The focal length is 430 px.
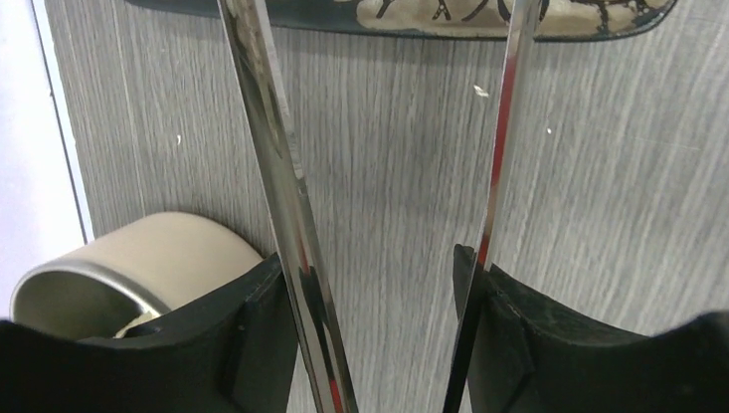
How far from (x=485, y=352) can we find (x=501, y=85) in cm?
9.4

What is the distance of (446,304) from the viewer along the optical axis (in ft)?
0.64

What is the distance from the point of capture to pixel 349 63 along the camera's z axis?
16.8cm

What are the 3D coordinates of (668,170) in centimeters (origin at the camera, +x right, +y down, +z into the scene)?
(10.5, -1.2, 14.1)

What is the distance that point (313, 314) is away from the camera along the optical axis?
4.42 inches

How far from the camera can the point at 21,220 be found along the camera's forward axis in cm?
25.5

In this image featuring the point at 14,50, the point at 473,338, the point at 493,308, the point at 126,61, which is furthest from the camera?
the point at 14,50

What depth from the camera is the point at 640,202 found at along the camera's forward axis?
14.8 cm

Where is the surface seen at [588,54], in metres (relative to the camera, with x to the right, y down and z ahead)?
(0.074, -0.050, 0.137)

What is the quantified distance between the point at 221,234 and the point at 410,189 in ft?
0.32

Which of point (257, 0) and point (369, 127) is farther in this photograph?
point (369, 127)

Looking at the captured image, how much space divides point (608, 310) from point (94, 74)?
0.26m

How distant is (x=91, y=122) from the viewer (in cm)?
23.0

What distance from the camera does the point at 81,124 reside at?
0.767ft

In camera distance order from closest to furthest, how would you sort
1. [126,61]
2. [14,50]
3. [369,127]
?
[369,127] → [126,61] → [14,50]

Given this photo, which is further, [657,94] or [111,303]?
[111,303]

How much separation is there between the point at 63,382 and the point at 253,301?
5.1 centimetres

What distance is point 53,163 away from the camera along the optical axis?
257mm

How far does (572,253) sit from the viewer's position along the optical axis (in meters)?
0.17

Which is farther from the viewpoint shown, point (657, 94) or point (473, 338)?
point (657, 94)

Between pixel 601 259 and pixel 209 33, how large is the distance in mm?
185

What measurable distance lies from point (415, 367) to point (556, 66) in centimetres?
15.4

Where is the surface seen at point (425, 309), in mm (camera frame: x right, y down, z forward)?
(29, 48, 200)
